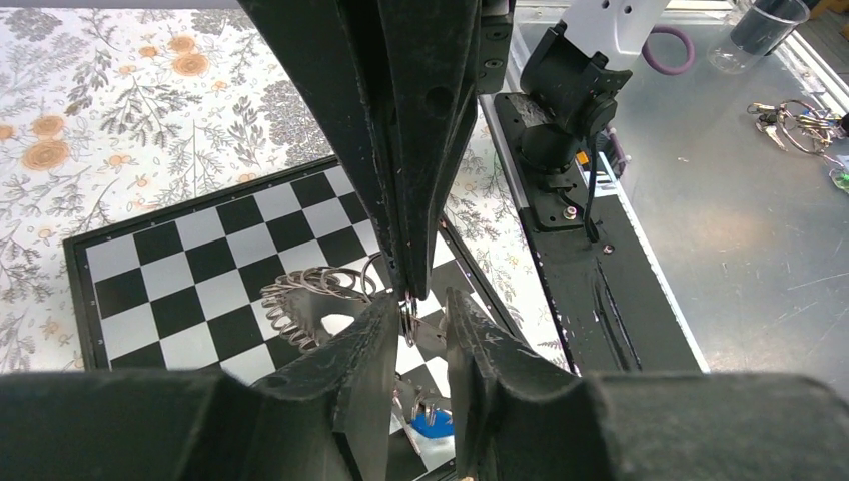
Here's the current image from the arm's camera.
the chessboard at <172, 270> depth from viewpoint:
14.2 inches
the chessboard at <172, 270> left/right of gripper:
left
